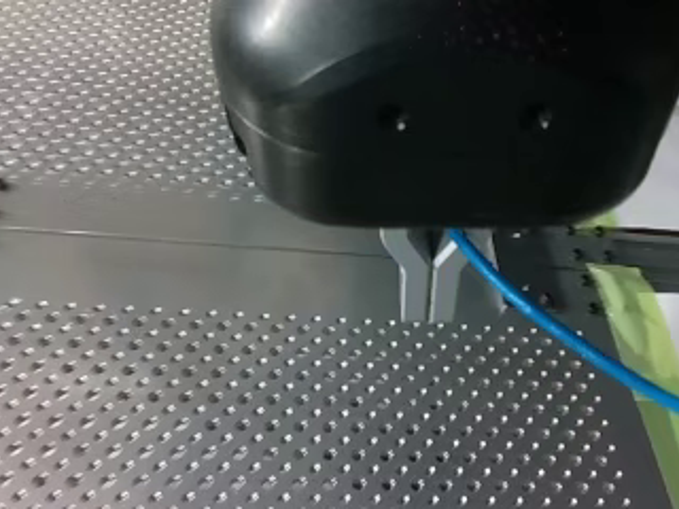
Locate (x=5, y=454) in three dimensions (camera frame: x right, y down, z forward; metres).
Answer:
(-0.209, 0.126, 0.417)

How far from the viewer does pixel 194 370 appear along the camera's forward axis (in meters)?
0.467

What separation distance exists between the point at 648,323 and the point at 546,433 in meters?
0.149

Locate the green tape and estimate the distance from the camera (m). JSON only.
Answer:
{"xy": [669, 425], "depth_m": 0.483}

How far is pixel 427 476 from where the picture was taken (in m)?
0.436

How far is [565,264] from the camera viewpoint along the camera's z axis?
1.878ft

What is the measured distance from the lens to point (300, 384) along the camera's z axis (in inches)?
18.47

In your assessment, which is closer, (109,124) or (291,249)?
(291,249)

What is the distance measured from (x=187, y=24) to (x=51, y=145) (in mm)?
222

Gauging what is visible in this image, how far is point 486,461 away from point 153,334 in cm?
25.9

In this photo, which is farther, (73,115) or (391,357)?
(73,115)

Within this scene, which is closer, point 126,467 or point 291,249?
point 126,467

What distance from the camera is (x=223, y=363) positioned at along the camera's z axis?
47.3 centimetres

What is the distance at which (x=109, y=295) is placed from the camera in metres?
0.497

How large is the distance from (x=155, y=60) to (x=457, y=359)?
43.2 centimetres

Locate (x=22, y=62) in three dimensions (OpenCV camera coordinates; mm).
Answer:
(-304, -184, 649)

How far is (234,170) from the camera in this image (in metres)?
0.593

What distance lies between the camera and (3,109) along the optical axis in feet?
1.986
